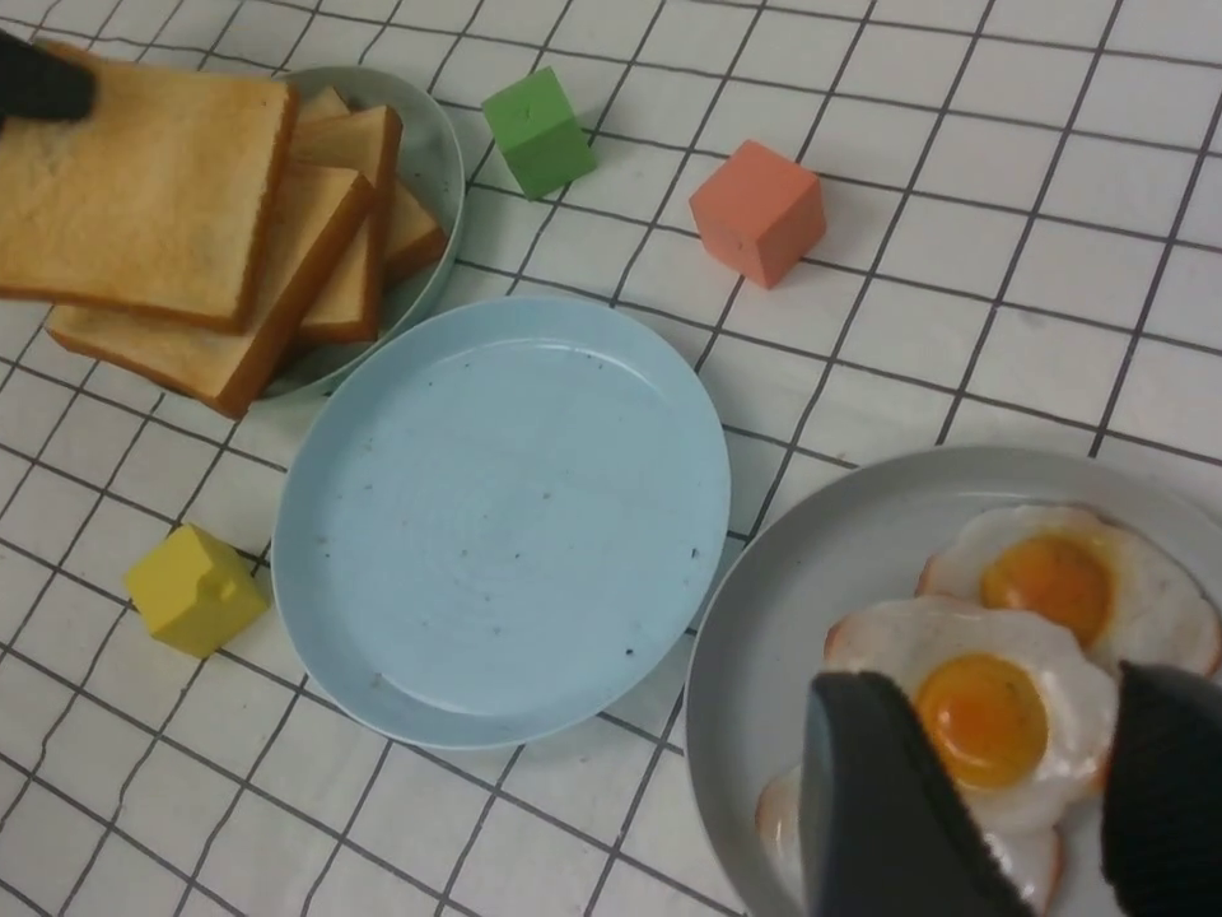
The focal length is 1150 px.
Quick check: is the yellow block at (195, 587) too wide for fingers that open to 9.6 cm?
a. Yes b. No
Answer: b.
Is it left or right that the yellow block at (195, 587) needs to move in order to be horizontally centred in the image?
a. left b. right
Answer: b.
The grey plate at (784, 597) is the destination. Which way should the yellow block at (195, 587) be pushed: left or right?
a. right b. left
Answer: a.
